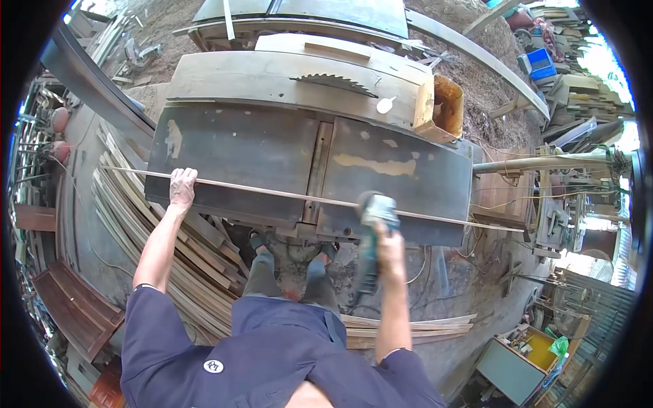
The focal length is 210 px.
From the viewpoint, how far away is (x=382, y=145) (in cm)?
63.3

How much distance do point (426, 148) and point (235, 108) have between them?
0.66 m

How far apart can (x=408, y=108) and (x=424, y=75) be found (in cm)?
20.0

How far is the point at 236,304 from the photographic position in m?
0.56

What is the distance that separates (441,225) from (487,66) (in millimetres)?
1404

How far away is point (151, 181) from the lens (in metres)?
0.50

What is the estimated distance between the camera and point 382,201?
507 millimetres

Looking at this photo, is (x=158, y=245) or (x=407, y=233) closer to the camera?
(x=158, y=245)

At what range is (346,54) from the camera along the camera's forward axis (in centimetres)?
57.9

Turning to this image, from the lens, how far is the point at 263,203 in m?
0.59

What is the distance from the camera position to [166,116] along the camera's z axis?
517 mm

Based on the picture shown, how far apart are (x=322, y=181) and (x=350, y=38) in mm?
765

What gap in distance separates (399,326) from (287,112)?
2.124 feet

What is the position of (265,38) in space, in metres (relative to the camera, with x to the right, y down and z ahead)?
(-0.210, -0.559, 0.525)

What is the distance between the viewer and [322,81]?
1.755ft

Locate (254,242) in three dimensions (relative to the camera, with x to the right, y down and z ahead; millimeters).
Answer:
(-458, 250, 1245)

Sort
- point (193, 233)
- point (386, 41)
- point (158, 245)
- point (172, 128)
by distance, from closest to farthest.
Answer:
1. point (158, 245)
2. point (172, 128)
3. point (386, 41)
4. point (193, 233)

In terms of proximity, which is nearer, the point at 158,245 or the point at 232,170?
the point at 158,245

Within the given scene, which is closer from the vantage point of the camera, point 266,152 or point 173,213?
point 173,213

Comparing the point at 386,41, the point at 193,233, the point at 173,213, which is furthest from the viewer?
the point at 193,233

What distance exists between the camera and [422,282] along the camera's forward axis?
1502 mm

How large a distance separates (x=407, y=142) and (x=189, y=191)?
68.7 cm

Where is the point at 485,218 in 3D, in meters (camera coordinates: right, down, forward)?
(1.417, 0.140, 1.483)
